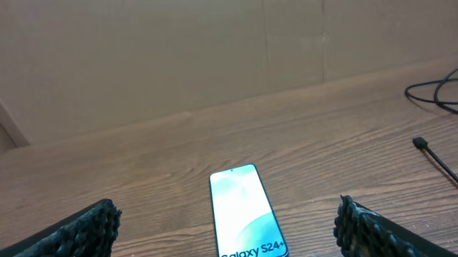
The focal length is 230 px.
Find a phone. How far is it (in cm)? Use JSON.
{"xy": [247, 228], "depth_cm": 27.2}
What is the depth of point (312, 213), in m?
0.282
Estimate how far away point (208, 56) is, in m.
0.568
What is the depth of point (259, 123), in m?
0.495
